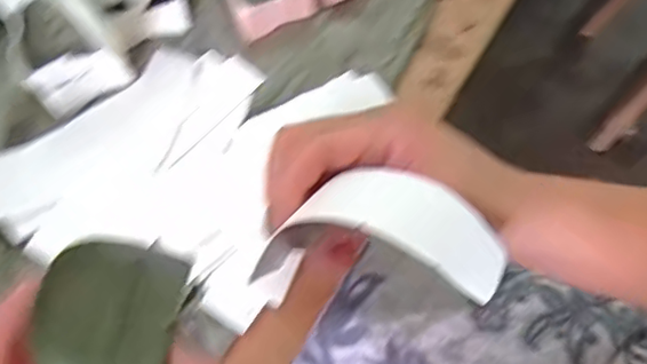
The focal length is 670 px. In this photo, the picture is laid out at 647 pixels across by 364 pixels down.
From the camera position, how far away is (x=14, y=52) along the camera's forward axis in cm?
34.0

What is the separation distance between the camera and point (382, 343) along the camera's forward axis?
46.7cm

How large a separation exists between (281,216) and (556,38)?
1.067 metres

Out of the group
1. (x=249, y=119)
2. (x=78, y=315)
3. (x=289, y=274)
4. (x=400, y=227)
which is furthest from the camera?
(x=249, y=119)

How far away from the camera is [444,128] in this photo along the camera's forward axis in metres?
0.316

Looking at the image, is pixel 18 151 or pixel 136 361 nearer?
pixel 136 361

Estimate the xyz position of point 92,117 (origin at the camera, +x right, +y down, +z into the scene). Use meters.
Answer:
(-0.129, -0.036, 0.374)

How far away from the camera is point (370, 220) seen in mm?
269

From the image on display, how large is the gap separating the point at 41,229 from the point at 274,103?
0.140 meters

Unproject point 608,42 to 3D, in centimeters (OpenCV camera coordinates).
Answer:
(51.7, -25.2, 121.6)

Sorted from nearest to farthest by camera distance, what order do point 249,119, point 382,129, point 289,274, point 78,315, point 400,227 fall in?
point 78,315, point 400,227, point 382,129, point 289,274, point 249,119

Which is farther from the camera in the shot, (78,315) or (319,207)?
(319,207)

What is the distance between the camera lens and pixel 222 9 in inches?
15.76

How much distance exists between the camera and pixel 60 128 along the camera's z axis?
14.54 inches

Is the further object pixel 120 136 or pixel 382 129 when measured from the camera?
pixel 120 136

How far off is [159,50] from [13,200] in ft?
0.385

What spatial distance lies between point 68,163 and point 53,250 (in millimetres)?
49

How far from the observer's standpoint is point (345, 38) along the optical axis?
0.398m

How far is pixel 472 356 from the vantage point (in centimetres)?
45.2

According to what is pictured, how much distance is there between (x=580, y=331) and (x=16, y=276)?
34.3 centimetres

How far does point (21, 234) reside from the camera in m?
0.346

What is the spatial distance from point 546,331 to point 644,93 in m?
0.724

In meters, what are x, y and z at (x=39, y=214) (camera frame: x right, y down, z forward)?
(-0.148, 0.017, 0.351)
